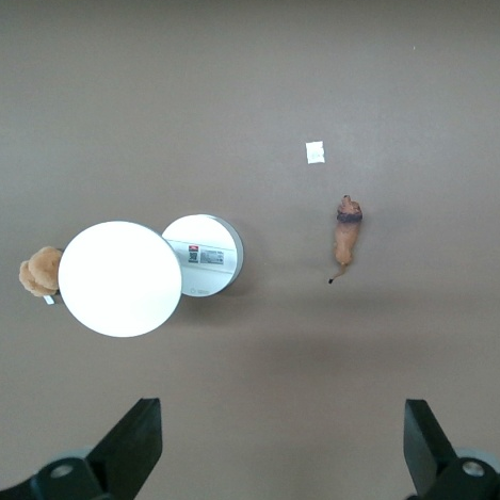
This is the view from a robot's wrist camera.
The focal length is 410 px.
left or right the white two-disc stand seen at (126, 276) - left
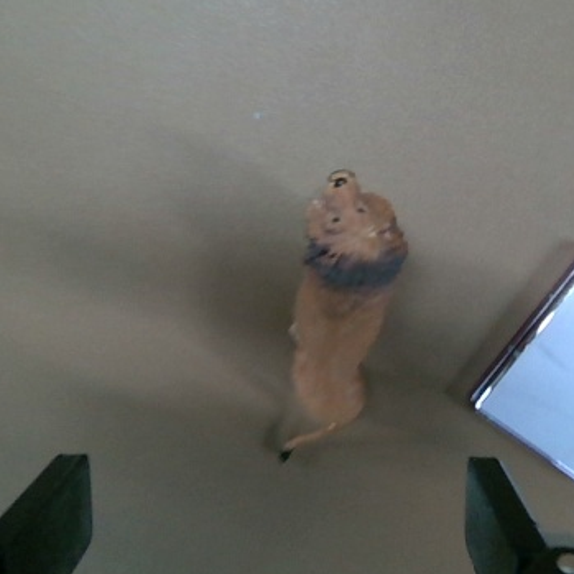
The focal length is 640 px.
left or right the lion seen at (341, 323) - right
